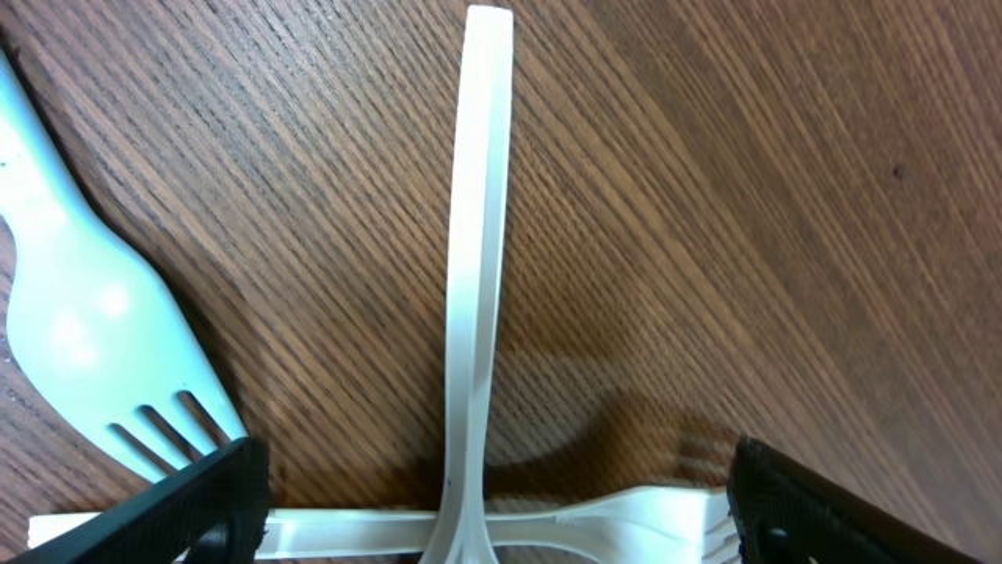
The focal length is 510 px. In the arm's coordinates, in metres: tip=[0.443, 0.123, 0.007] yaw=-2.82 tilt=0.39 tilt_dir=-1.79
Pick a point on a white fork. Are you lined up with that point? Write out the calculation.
White fork: at (110, 357)
Where the gripper would land: (483, 430)
Error right in the image ≈ -0.068 m
Error up in the image ≈ 0.021 m
Image right, in the arm's axes = (cos(yaw), sin(yaw)) = (cos(-2.82), sin(-2.82)) = (-0.949, -0.316)
Image up, in the arm's axes = (-sin(yaw), cos(yaw)) = (0.316, -0.949)
Move = error right × image right + error up × image up = -0.068 × (-0.949, -0.316) + 0.021 × (0.316, -0.949) = (0.071, 0.002) m
Goal = tip + move = (0.443, 0.123) + (0.071, 0.002) = (0.514, 0.125) m
Length of the move = √(0.071² + 0.002²) = 0.071 m
Lined up (within 0.02 m)? 0.071 ≥ 0.02, so no
